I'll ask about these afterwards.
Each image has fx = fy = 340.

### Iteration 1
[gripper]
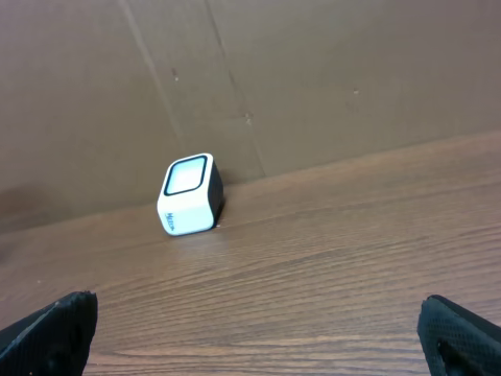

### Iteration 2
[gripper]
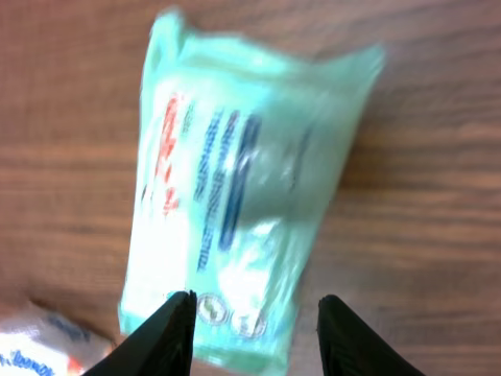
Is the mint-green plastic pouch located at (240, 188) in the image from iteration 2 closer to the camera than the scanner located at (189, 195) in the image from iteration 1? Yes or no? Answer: yes
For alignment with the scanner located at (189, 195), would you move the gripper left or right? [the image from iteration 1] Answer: left
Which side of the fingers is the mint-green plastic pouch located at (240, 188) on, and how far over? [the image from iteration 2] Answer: 0.6 cm to the left
